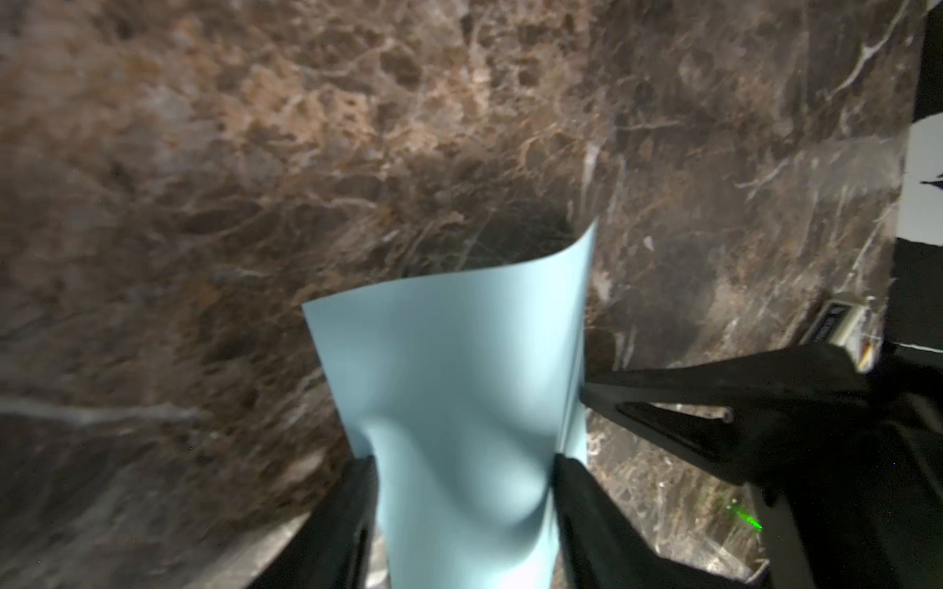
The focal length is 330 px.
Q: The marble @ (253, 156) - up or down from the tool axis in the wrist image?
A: Up.
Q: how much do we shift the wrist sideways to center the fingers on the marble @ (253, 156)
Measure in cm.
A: Left by 4.4 cm.
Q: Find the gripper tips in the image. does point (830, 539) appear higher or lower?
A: Lower.
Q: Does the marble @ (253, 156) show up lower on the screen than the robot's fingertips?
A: No.
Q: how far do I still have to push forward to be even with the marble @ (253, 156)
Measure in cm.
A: Roughly 1.1 cm.
